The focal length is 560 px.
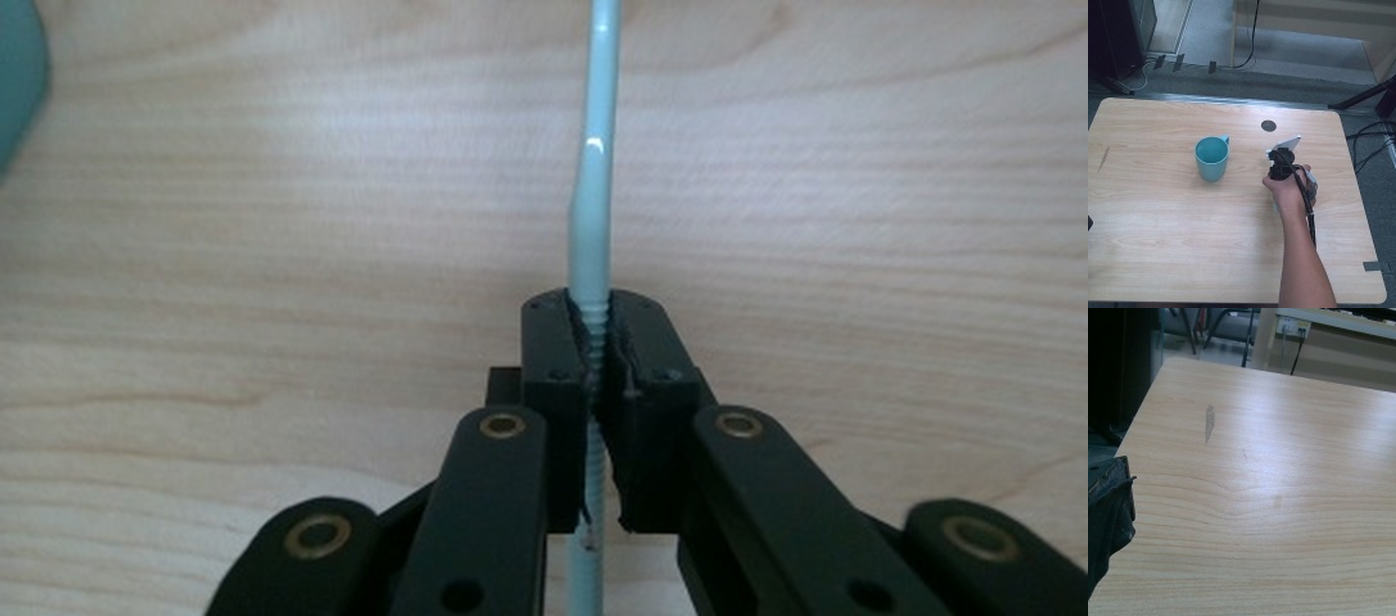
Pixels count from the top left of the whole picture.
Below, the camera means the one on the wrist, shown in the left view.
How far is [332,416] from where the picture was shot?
132 millimetres

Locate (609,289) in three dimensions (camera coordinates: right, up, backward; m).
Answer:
(0.014, 0.004, -0.114)

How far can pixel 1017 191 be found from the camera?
0.12m

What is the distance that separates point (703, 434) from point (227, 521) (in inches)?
4.89

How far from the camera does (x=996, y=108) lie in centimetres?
11.7

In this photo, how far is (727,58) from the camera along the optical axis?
119mm

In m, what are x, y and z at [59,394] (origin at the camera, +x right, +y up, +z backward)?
(-0.119, -0.021, -0.136)

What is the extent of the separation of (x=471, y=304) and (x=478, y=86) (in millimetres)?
48

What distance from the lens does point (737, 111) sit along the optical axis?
4.74 inches

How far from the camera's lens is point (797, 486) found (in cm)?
6.0

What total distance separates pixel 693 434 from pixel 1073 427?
4.36 inches

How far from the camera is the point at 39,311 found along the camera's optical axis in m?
0.13

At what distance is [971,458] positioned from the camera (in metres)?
0.12

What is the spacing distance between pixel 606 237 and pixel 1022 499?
4.38 inches
